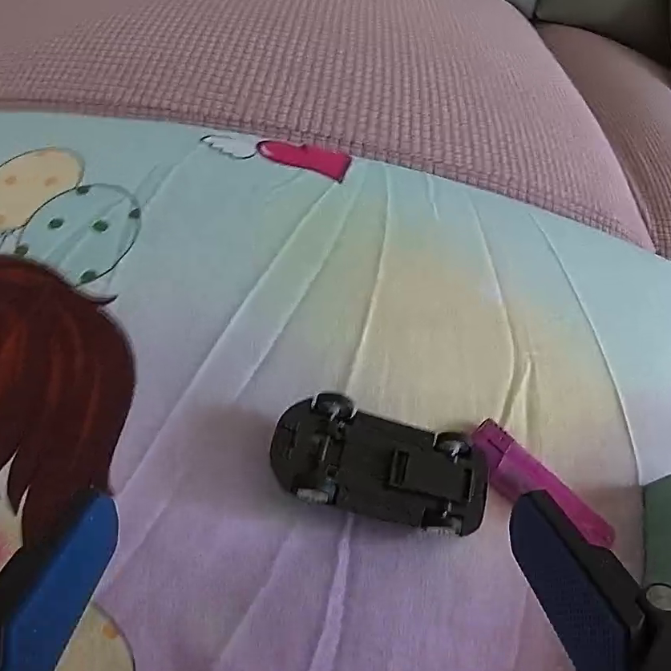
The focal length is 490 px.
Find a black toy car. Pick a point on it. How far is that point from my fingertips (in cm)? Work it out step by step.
Where the fingertips would meet: pixel (309, 486), depth ≈ 13.1 cm
Black toy car: pixel (381, 466), depth ≈ 15.4 cm
Ahead = object depth - fingertip depth = 15.4 - 13.1 = 2.3 cm
Right of the fingertips ≈ 2.3 cm
Down from the fingertips ≈ 0.0 cm
Distance = sqrt(ahead^2 + right^2 + down^2) = sqrt(2.3^2 + 2.3^2 + 0.0^2) = 3.3 cm
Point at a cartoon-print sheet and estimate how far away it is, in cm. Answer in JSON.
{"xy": [231, 645], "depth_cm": 13.9}
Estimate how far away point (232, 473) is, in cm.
16.4
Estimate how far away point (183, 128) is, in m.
0.253
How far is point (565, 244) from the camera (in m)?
0.255
